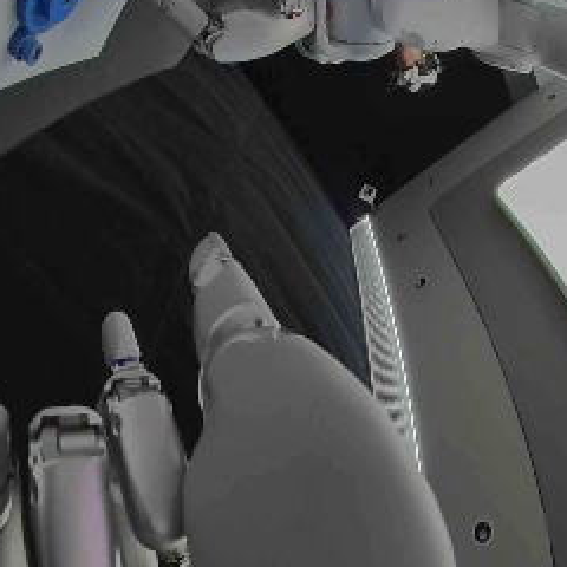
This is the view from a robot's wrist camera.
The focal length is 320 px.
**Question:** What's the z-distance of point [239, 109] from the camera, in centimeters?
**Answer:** It's 194.7cm away.

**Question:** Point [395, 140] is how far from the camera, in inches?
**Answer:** 108.3in from the camera.

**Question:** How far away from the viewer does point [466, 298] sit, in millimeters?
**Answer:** 1927mm from the camera.

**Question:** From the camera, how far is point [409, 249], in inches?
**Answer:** Approximately 98.8in.

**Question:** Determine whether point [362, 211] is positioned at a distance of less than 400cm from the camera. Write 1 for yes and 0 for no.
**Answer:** 1

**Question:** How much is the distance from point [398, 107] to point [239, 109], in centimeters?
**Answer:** About 142.4cm.

